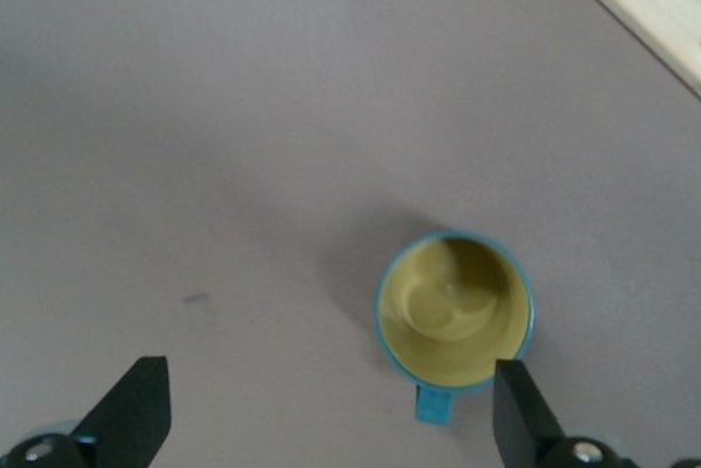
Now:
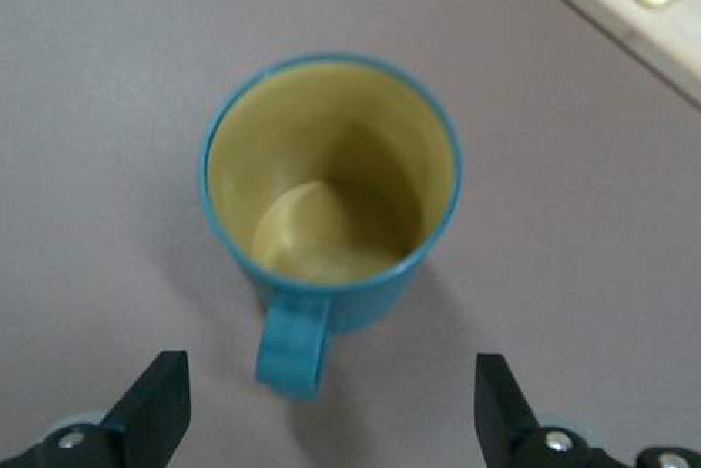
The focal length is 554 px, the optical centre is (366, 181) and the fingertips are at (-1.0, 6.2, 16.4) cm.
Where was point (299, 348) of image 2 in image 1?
[438, 408]
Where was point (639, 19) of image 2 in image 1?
out of view
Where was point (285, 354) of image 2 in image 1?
[430, 409]
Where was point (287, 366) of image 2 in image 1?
[432, 414]
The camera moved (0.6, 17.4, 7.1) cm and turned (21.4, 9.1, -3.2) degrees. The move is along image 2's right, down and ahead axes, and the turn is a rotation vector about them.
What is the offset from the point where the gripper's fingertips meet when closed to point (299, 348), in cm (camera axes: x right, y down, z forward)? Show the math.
In image 1: (438, 408)
Lens distortion: small
Without the rotation = (438, 408) rotated by (-21.4, -9.1, 3.2) degrees = (333, 709)
Disparity in y = 709 − 348 = 361 px
Pixels from centre = 709 − 181 = 528 px
Depth = (focal length × move down − pixels from centre × move ahead) / disparity = (554 × 17.4 − 528 × 7.1) / 361 = (9639.6 − 3748.8) / 361 = 5890.8 / 361 = 16.3 cm
Right of the camera = (x − centre x) × depth / focal length = (299 − 366) × 16.3 / 554 = -2.0 cm
Down from the camera = (y − centre y) × depth / focal length = (348 − 181) × 16.3 / 554 = 4.9 cm
From the fingertips = (right, down, depth) − fingertips = (-2.0, 4.9, 16.3) − (-1.0, 6.2, 16.4) = (-1.0, -1.3, -0.1) cm
Would closing now pinch that exact spot? maybe
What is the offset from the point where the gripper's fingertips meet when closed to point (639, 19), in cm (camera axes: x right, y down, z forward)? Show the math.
In image 1: out of view, so can't triangulate
Depth ≈ 31.2 cm
Right of the camera = (x − centre x) × depth / focal length = (639 − 366) × 31.2 / 554 = 15.4 cm
Down from the camera = (y − centre y) × depth / focal length = (19 − 181) × 31.2 / 554 = -9.1 cm
From the fingertips = (right, down, depth) − fingertips = (15.4, -9.1, 31.2) − (-1.0, 6.2, 16.4) = (16.4, -15.3, 14.8) cm
Would closing now pinch that exact spot? no
